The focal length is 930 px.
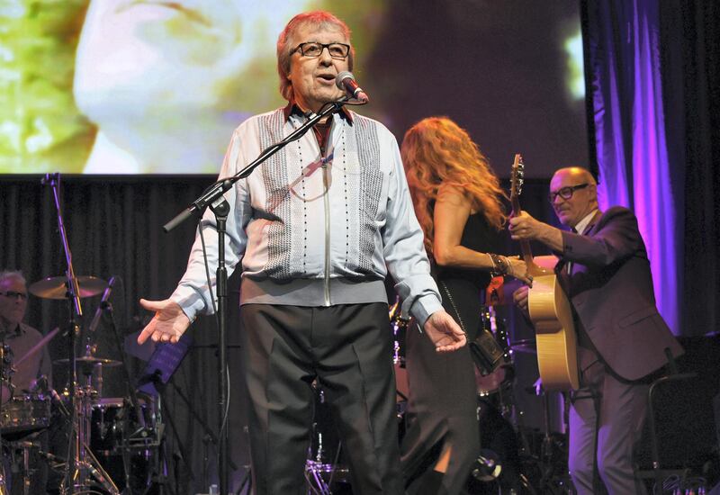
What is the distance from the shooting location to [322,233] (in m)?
2.53

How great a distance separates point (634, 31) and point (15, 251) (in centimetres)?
461

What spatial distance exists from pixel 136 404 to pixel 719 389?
3487 mm

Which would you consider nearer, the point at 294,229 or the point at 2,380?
the point at 294,229

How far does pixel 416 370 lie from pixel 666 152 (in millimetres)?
3482

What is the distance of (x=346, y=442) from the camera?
2.49 m

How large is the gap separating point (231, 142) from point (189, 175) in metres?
3.46

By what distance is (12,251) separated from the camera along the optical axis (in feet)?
21.5

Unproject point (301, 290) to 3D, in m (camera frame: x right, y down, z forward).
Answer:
(-0.16, 0.12, 2.52)

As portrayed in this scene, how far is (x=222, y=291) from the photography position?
7.76ft

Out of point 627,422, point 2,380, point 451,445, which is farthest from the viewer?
point 2,380

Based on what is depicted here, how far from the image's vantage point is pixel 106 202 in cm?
663

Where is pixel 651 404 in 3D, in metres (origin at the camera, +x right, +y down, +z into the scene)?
(1.39, 0.75, 4.42)

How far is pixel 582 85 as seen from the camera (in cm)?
646

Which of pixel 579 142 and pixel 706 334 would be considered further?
pixel 579 142

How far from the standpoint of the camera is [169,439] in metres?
6.67

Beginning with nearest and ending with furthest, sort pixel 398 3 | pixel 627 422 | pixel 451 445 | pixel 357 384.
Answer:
pixel 357 384
pixel 451 445
pixel 627 422
pixel 398 3

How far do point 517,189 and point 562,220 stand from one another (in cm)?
50

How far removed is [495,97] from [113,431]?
3416 millimetres

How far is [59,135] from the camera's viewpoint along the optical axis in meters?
6.04

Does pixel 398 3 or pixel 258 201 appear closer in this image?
pixel 258 201

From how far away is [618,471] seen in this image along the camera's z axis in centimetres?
422

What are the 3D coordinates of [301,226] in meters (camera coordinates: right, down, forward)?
(-0.16, -0.06, 2.54)
